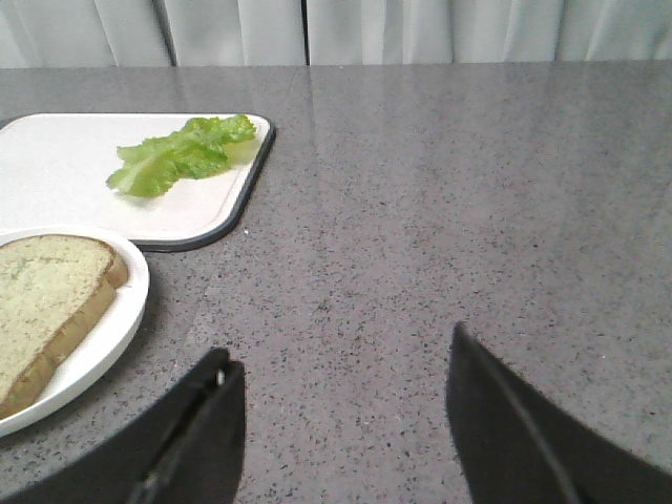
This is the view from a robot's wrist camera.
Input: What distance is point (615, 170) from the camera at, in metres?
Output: 0.466 metres.
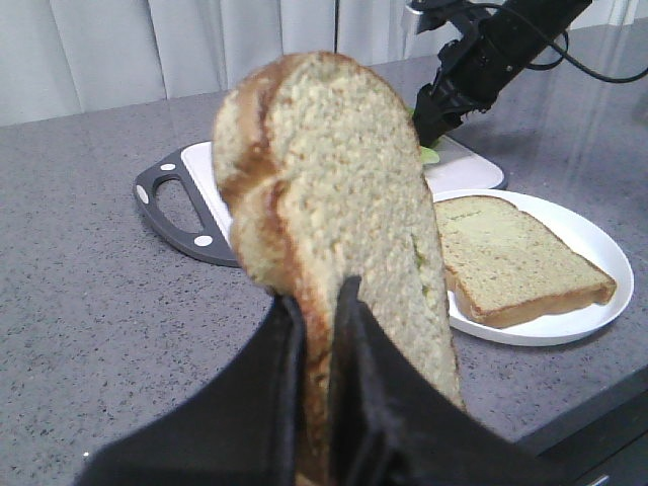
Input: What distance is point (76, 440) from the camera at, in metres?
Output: 0.283 metres.
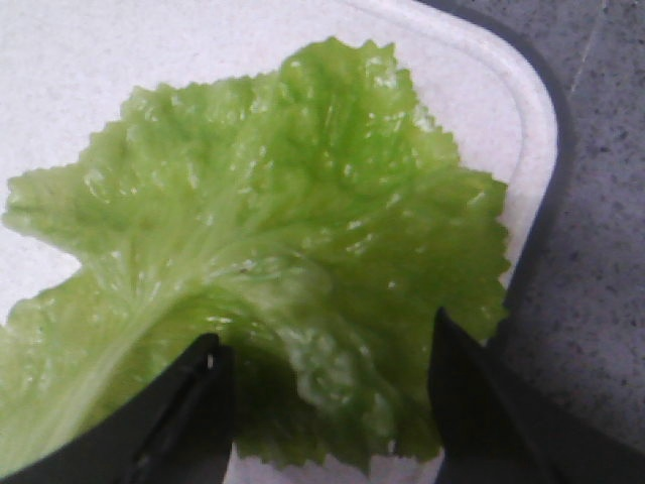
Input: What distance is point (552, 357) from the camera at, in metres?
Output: 0.140 metres.
